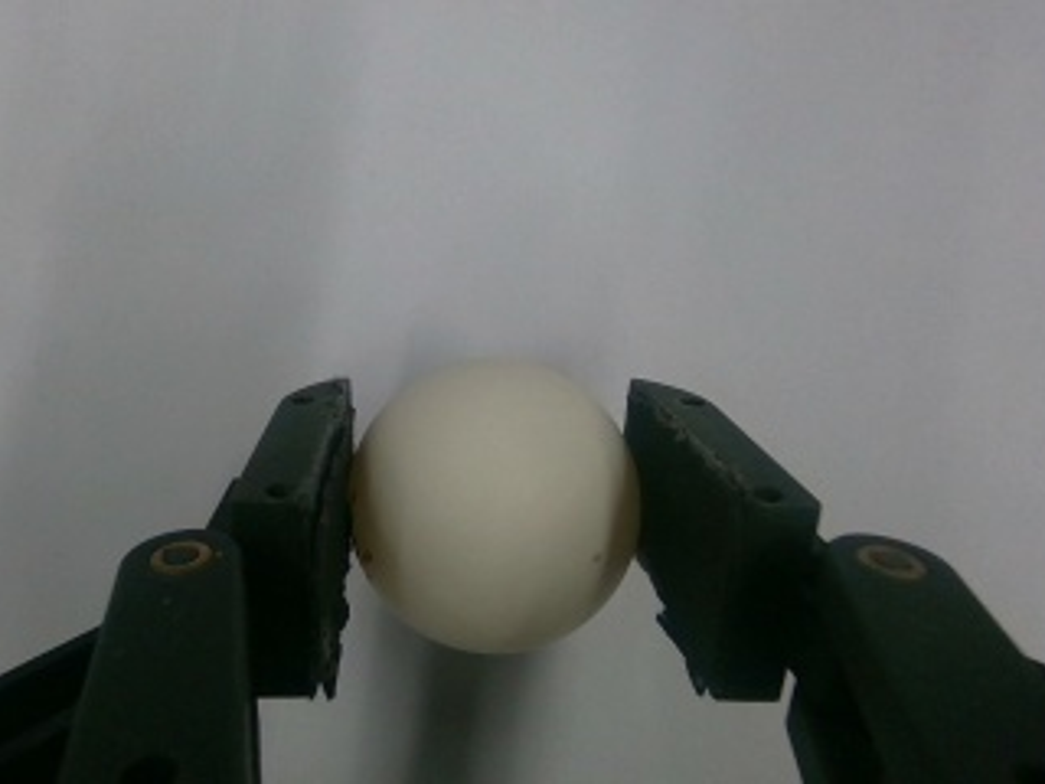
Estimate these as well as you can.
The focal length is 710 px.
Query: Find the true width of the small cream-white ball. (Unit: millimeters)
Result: 34 mm
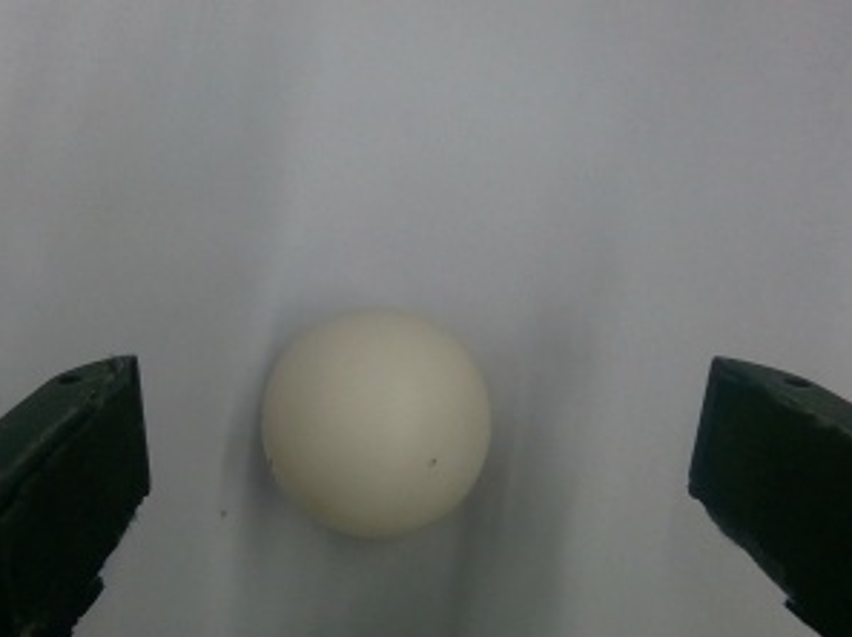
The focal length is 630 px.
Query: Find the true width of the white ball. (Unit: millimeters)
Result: 41 mm
